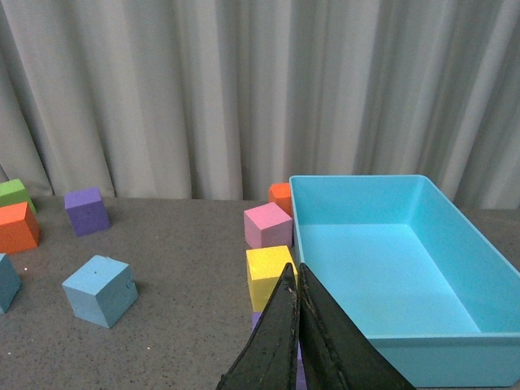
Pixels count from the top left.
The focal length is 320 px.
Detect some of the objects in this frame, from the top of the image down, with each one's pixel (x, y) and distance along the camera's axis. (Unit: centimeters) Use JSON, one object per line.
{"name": "gray curtain", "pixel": [223, 99], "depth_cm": 59.8}
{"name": "green cube", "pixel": [12, 192], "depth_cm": 62.1}
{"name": "orange cube", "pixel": [279, 194], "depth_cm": 59.1}
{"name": "purple cube", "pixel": [86, 210], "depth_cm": 57.9}
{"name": "pink cube", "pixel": [267, 225], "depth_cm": 50.9}
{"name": "orange cube", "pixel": [19, 231], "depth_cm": 54.2}
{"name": "yellow cube", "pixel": [265, 266], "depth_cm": 42.9}
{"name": "light blue cube", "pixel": [10, 281], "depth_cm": 46.4}
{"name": "light blue plastic bin", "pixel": [423, 285], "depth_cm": 47.9}
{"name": "light blue cube", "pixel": [103, 288], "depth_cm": 39.9}

